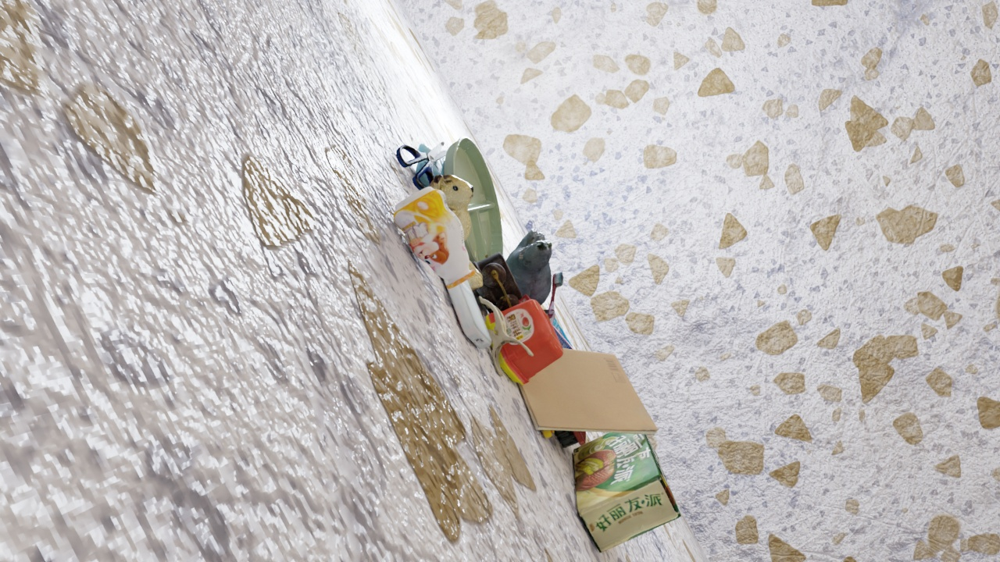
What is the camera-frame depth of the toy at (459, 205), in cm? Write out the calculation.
Edge pixels: (439, 174), (482, 285)
True size across the line of sight ~ 15.7 cm
Size in the image = sqrt((482 - 439)**2 + (285 - 174)**2) = 119 px
Focal length ~ 720 px
Depth = focal length * true size / size in the image = 720 * 15.7 / 119 = 95.0 cm
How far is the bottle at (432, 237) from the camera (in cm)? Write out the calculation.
Edge pixels: (414, 192), (473, 288)
True size across the line of sight ~ 12.2 cm
Size in the image = sqrt((473 - 414)**2 + (288 - 192)**2) = 113 px
Depth = focal length * true size / size in the image = 720 * 12.2 / 113 = 77.7 cm
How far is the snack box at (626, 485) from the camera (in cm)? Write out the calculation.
Edge pixels: (596, 438), (639, 535)
True size across the line of sight ~ 14.7 cm
Size in the image = sqrt((639 - 596)**2 + (535 - 438)**2) = 106 px
Depth = focal length * true size / size in the image = 720 * 14.7 / 106 = 99.8 cm
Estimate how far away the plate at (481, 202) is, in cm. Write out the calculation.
Edge pixels: (455, 141), (493, 255)
True size across the line of sight ~ 18.9 cm
Size in the image = sqrt((493 - 455)**2 + (255 - 141)**2) = 120 px
Depth = focal length * true size / size in the image = 720 * 18.9 / 120 = 113.4 cm
